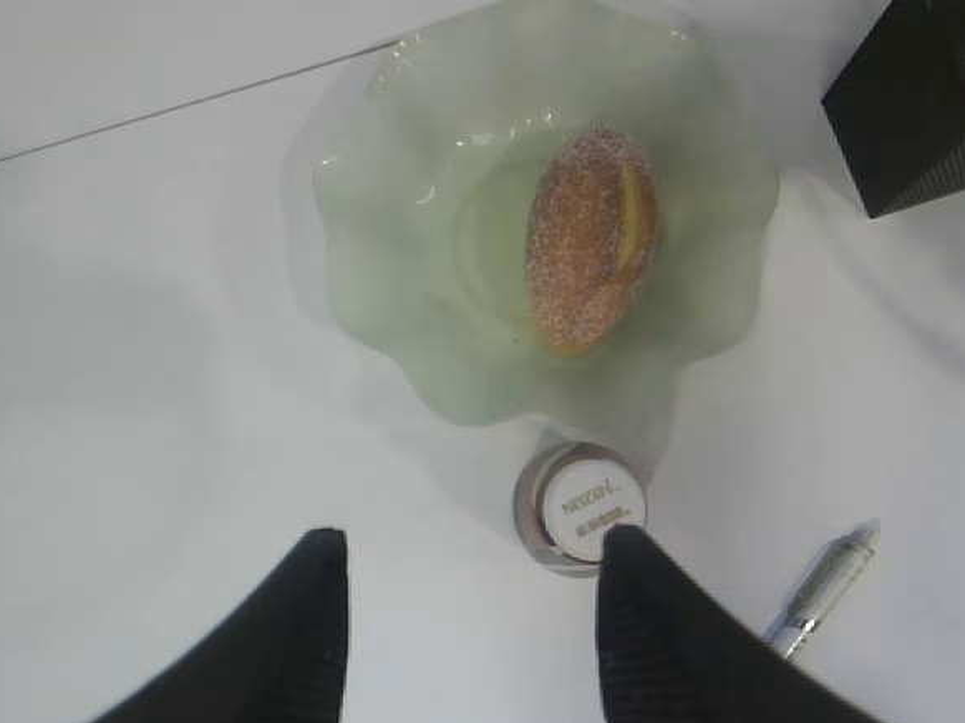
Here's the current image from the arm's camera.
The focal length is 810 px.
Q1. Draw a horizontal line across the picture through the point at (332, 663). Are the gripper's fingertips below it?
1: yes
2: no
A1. 2

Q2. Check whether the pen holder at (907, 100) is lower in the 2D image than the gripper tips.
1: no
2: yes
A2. 1

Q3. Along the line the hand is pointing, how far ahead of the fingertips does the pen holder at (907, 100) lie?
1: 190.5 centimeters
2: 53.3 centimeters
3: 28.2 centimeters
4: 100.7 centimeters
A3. 3

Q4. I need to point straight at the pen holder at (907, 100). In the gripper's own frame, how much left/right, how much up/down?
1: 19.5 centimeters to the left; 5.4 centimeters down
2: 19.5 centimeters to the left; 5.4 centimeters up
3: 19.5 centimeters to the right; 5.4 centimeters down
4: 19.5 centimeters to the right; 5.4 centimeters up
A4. 4

